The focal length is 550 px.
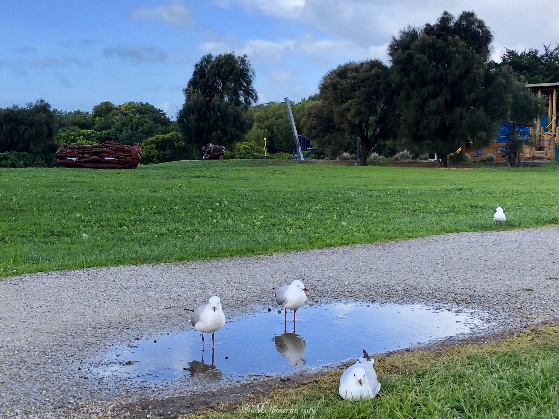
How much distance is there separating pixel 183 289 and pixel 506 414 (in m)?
3.79

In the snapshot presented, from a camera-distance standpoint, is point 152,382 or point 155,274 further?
point 155,274

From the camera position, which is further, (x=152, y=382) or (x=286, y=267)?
(x=286, y=267)

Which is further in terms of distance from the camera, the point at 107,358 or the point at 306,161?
the point at 306,161

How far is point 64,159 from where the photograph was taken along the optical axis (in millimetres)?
30484

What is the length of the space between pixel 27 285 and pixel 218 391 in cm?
355

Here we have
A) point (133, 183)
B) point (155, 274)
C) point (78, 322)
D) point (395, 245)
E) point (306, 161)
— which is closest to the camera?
point (78, 322)

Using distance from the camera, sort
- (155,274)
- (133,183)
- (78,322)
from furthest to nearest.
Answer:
1. (133,183)
2. (155,274)
3. (78,322)

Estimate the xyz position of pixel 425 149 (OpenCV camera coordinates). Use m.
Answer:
(9.30, -3.82, 34.91)

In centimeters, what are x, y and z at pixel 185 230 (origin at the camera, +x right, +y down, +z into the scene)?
(-168, 37, 984)

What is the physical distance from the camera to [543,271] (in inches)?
273

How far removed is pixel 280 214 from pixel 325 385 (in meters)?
8.45

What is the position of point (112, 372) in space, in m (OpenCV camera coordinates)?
(-1.18, 1.16, 3.89)

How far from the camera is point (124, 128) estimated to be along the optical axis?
2483 inches

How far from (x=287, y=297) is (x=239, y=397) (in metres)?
1.46

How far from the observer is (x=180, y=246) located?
8273mm

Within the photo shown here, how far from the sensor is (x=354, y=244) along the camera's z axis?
8836mm

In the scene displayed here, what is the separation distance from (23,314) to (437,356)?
147 inches

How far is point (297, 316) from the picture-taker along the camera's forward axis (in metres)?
5.33

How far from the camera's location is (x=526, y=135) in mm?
36812

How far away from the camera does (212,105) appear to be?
45062mm

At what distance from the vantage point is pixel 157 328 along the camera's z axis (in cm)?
481

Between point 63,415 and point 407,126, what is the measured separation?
34212mm
